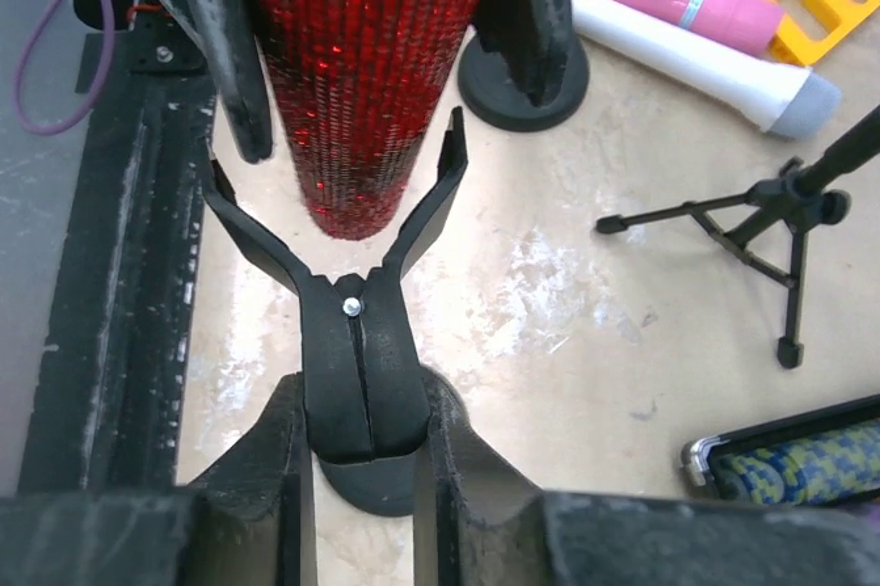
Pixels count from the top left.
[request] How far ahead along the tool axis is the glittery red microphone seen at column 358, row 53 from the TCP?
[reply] 0.7 centimeters
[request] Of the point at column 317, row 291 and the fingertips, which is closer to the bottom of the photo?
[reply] the fingertips
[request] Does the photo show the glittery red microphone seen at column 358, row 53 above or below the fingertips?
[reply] above
